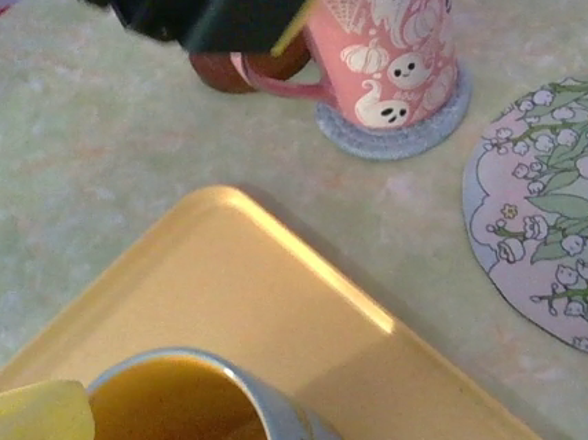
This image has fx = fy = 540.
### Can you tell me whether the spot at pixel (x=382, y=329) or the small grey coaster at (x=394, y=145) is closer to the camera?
The spot at pixel (x=382, y=329)

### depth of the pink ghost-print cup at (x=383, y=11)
25.3 cm

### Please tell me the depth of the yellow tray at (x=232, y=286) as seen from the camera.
32.5 cm

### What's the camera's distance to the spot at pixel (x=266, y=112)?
38.9 cm

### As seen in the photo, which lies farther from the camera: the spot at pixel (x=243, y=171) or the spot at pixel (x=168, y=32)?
The spot at pixel (x=243, y=171)

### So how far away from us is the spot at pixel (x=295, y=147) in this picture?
36.5 cm

